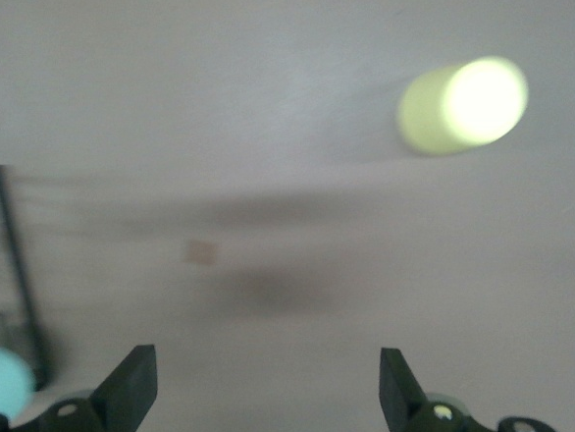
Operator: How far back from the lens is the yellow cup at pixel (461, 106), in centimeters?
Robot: 25.8 cm.
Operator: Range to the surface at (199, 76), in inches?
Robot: 13.3 in.
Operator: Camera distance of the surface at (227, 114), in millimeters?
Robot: 342 mm.
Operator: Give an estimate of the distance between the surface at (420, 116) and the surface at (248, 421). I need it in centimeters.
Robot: 34.3 cm.
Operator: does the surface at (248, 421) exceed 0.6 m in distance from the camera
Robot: No.
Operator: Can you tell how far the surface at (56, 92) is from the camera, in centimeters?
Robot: 34.2 cm.
